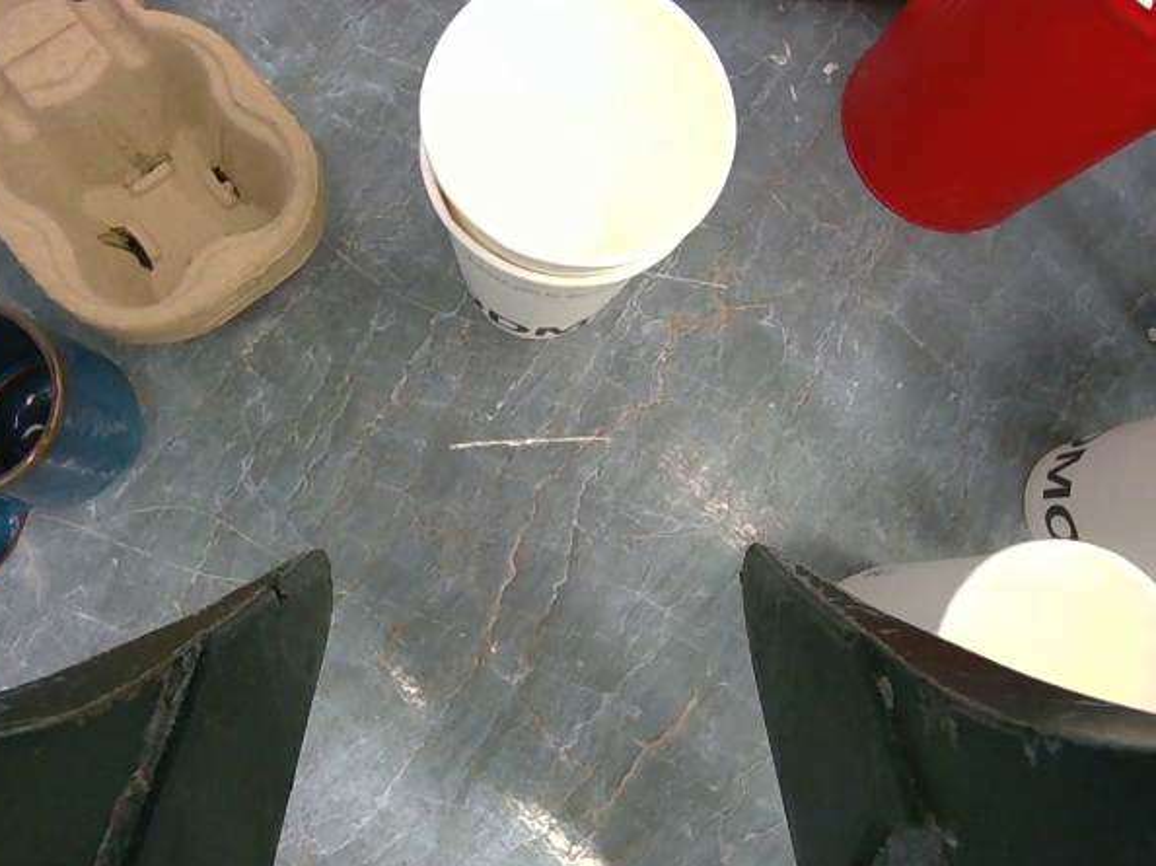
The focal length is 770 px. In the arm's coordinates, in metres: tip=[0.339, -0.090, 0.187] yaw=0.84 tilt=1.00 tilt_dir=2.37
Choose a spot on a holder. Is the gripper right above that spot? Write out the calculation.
Holder: at (57, 205)
Where the gripper would land: (515, 564)
Gap right in the image: about -0.171 m
Gap up in the image: about 0.133 m
Image right, in the arm's axes = (cos(yaw), sin(yaw)) = (cos(0.84), sin(0.84)) = (0.667, 0.745)
Image up, in the arm's axes = (-sin(yaw), cos(yaw)) = (-0.745, 0.667)
Move = gap right * image right + gap up * image up = -0.171 * (0.667, 0.745) + 0.133 * (-0.745, 0.667) = (-0.213, -0.039) m
Target = tip + move = (0.339, -0.090) + (-0.213, -0.039) = (0.126, -0.129) m
Length of the move = sqrt((-0.213)^2 + (-0.039)^2) = 0.217 m
Lined up (within 0.02 m)? 0.217 >= 0.02, so no
